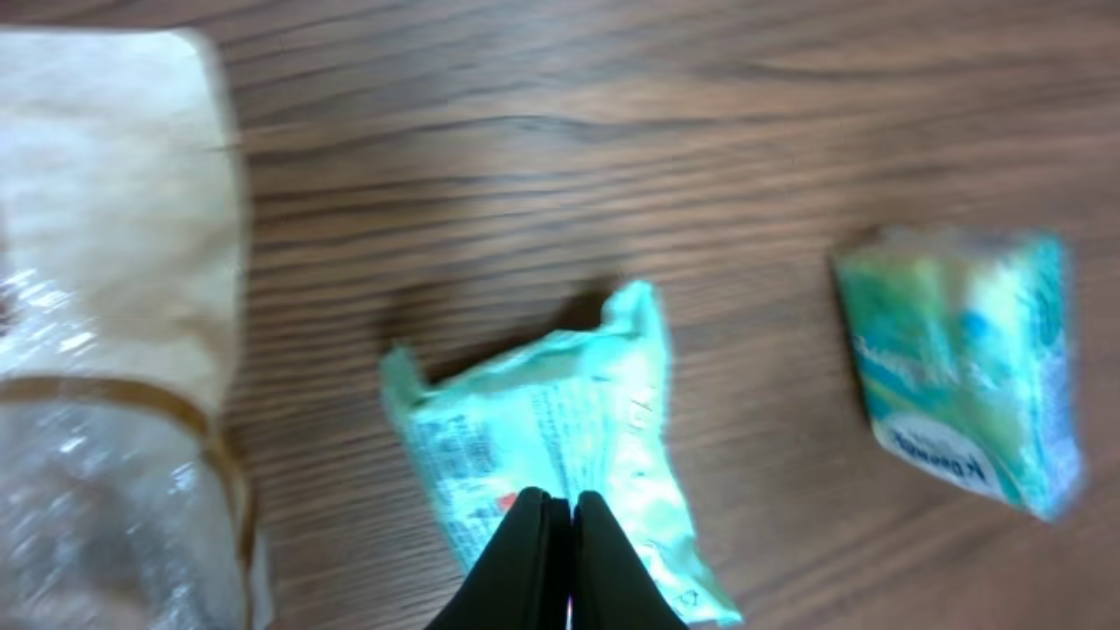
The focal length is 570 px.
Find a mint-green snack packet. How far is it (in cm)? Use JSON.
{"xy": [951, 291], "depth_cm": 14.7}
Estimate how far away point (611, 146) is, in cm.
15.8
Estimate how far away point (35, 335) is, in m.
0.110
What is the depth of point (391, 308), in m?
0.155
